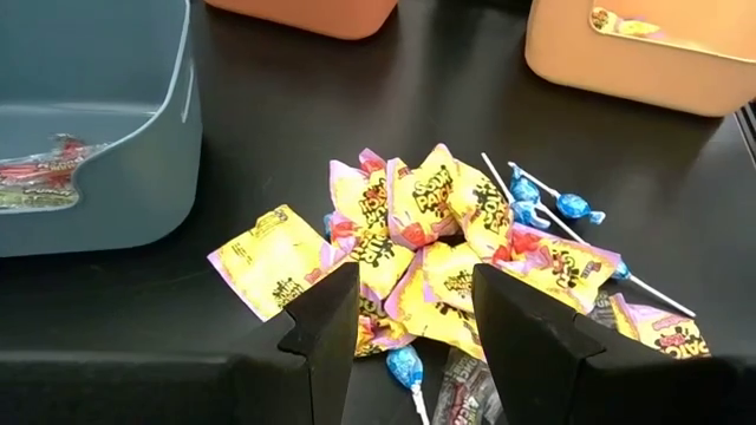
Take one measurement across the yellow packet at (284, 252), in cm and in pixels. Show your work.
Physical size: about 7.1 cm
Endpoints: (235, 290), (314, 229)
Size in the image = sqrt((314 - 235)^2 + (290 - 229)^2) = 100 px
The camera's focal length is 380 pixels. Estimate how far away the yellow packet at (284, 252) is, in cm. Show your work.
Distance = focal length * physical size / size in the image = 380 * 7.1 / 100 = 27.0 cm
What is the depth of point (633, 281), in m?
0.298
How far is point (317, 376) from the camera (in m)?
0.063
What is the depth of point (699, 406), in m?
0.038
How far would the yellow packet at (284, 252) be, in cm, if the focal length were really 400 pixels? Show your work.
Distance = focal length * physical size / size in the image = 400 * 7.1 / 100 = 28.4 cm
